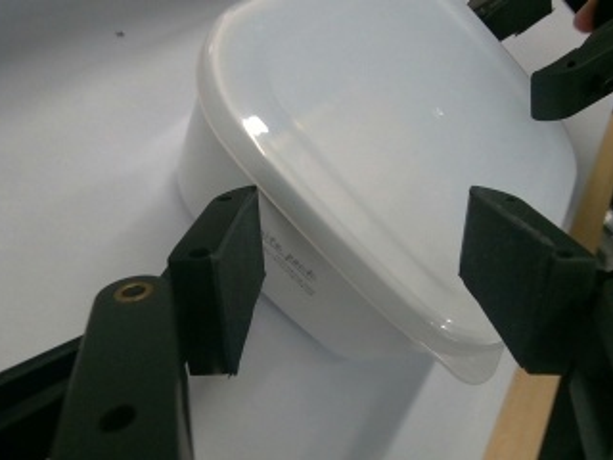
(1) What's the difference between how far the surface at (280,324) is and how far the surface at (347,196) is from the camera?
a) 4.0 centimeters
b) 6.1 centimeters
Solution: a)
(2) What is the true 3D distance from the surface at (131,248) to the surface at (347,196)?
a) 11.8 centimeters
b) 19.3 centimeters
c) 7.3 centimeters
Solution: c)
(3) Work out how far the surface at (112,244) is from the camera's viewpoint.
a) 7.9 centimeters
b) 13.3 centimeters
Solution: b)
